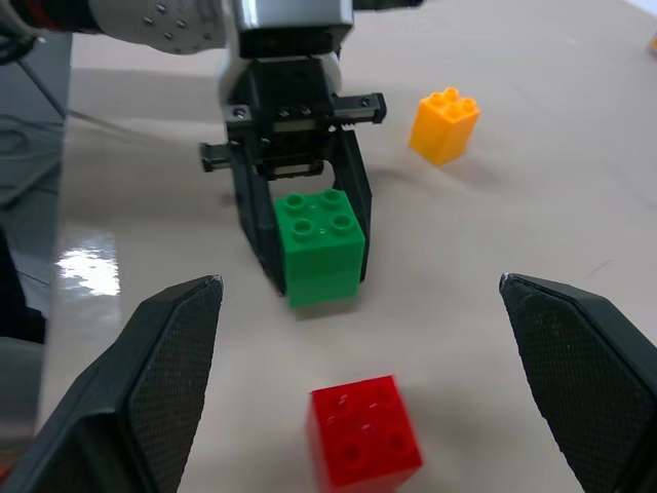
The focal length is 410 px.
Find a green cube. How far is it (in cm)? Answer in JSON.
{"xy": [322, 236], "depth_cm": 16.7}
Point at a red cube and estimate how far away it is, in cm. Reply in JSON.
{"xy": [361, 437], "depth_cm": 13.4}
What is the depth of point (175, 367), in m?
0.071
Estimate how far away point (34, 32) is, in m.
0.227
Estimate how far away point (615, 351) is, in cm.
6.5
